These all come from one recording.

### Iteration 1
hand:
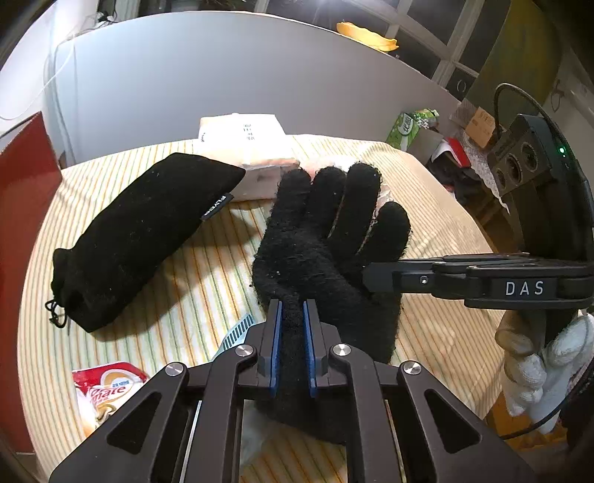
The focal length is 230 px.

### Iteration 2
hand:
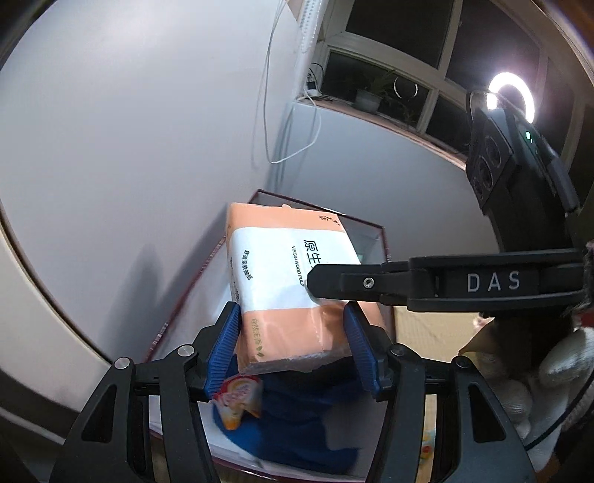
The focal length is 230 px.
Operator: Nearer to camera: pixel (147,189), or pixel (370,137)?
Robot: Pixel (147,189).
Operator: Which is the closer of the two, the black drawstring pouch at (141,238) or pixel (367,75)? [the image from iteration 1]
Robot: The black drawstring pouch at (141,238).
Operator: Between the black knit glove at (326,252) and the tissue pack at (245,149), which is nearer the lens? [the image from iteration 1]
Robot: The black knit glove.
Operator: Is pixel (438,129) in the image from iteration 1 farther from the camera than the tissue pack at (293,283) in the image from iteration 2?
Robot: Yes.
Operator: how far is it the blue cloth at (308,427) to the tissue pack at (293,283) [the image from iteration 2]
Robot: 15.6cm.
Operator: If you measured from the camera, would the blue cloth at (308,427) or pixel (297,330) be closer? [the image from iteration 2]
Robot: Pixel (297,330).
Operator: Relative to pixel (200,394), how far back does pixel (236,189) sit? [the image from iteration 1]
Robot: 12.4cm.
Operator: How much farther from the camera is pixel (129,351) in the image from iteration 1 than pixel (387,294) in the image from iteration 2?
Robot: 2.6cm.
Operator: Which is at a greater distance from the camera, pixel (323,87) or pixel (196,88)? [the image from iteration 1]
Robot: Pixel (323,87).
